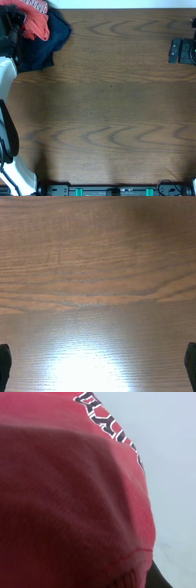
Query: Is pixel (153,404) more remote from the camera than pixel (195,552)?
A) Yes
B) No
Result: B)
Query: Does pixel (99,559) sit beyond the 150 mm mark from the camera?
A) No
B) Yes
Result: A)
Query: Please compute the straight-line distance between pixel (195,552) and pixel (99,559).
A) 296 mm
B) 187 mm
Result: A)
Query: What is the depth value of pixel (161,548)?
A) 318 mm
B) 172 mm
C) 93 mm
Result: A)
